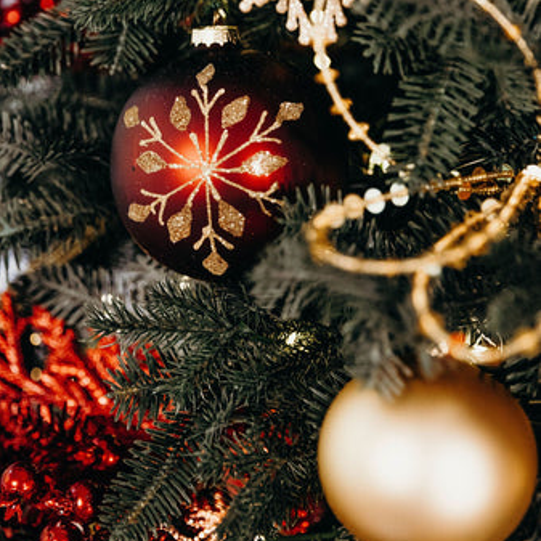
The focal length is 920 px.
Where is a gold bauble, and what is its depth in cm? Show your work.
Position in the image: (429, 466)
Edges: (318, 463), (536, 469)
Size in the image = sqrt((536 - 318)^2 + (469 - 463)^2) = 218 px
Physical size: about 7.1 cm
Distance from the camera = focal length * physical size / size in the image = 920 * 7.1 / 218 = 30.0 cm
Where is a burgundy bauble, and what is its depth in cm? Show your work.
Position in the image: (215, 159)
Edges: (154, 256), (280, 63)
Size in the image = sqrt((280 - 154)^2 + (256 - 63)^2) = 230 px
Physical size: about 9.4 cm
Distance from the camera = focal length * physical size / size in the image = 920 * 9.4 / 230 = 37.6 cm
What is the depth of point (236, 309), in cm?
38.5
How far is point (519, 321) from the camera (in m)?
0.280
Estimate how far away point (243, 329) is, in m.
0.379
